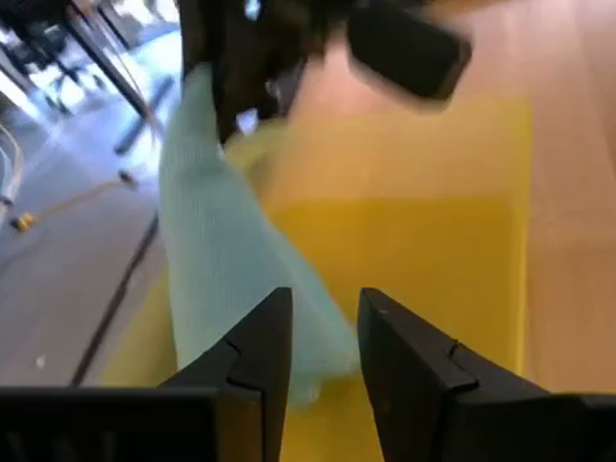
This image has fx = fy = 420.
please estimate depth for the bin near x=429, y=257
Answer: 25.1 centimeters
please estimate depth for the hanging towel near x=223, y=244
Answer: 18.6 centimeters
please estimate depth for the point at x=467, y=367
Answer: 6.5 centimeters
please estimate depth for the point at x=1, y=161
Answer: 326.5 centimeters
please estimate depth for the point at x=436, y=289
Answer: 23.6 centimeters
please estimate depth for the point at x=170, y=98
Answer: 273.4 centimeters
